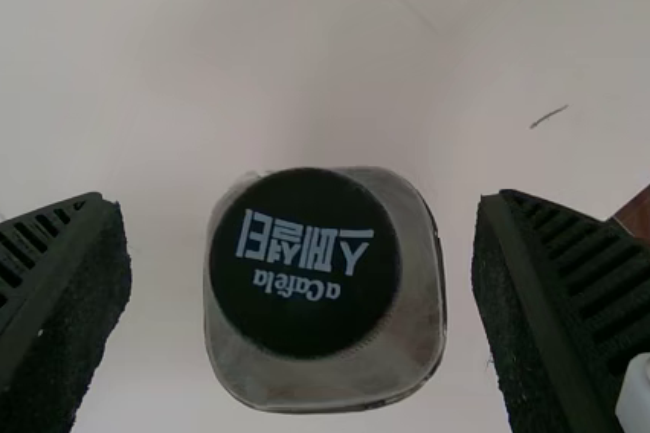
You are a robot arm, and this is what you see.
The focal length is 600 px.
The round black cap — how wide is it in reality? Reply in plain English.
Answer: 0.037 metres wide.
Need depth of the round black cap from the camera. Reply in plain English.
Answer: That's 0.117 metres.
